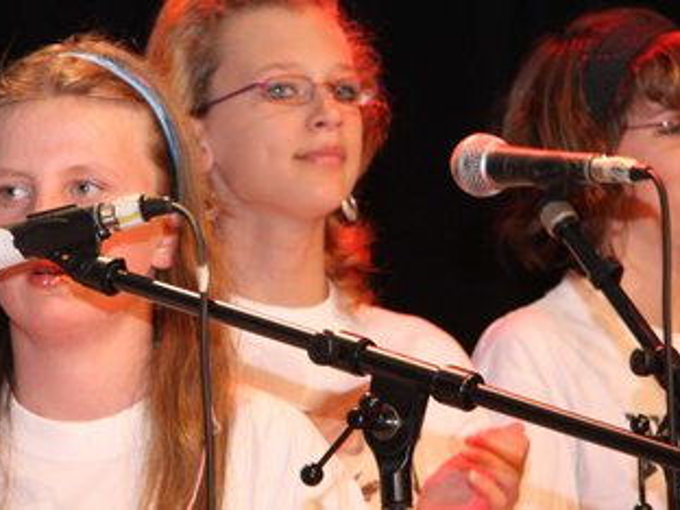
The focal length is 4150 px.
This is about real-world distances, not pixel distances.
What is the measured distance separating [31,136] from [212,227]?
517 mm

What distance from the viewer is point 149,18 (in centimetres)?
796

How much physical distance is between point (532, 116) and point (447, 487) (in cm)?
208

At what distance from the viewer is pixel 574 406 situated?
23.0ft

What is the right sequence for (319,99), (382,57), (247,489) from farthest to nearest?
(382,57) → (319,99) → (247,489)

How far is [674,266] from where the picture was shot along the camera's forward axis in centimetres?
744

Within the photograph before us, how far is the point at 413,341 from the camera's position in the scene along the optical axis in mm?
6954

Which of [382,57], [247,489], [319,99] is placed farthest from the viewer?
[382,57]

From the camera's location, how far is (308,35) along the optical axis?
22.9ft

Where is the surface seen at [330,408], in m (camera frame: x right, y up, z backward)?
(-0.02, -0.24, -6.61)

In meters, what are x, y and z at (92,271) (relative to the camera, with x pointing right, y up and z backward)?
(-0.26, -0.02, -4.42)

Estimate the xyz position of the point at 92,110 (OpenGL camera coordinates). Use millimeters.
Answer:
(-348, 204, -5838)

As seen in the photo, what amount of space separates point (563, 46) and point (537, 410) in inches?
135

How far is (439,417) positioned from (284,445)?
1163 millimetres

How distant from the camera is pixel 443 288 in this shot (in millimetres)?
8561

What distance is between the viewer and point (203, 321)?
14.1 feet

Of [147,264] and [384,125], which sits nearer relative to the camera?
[147,264]

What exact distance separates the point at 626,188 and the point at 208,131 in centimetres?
87

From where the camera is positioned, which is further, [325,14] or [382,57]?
[382,57]

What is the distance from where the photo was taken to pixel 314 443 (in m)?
5.78

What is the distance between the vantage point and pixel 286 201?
683cm

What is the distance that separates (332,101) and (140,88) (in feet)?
3.25

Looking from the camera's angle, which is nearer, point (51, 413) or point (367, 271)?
point (51, 413)
